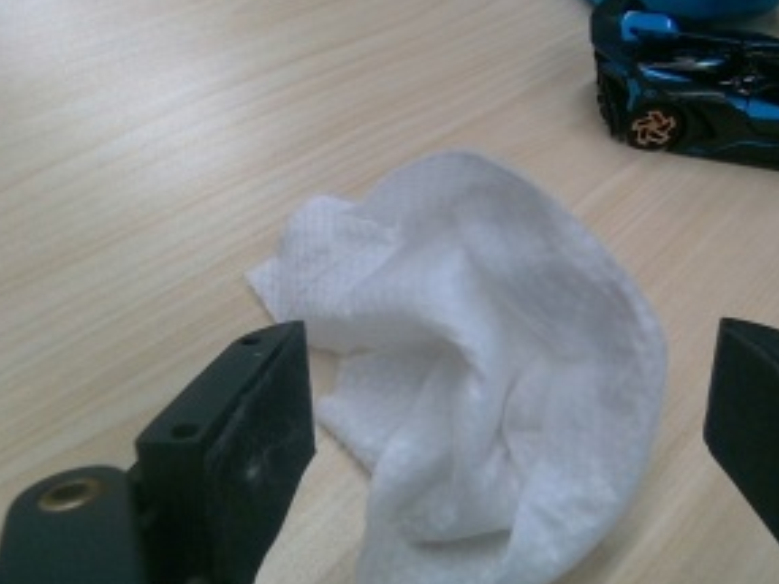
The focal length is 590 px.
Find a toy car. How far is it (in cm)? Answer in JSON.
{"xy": [726, 96], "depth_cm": 23.0}
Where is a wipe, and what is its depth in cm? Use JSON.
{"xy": [468, 541], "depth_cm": 14.5}
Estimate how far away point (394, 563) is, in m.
0.141
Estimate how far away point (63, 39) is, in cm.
25.2
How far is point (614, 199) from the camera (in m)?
0.226
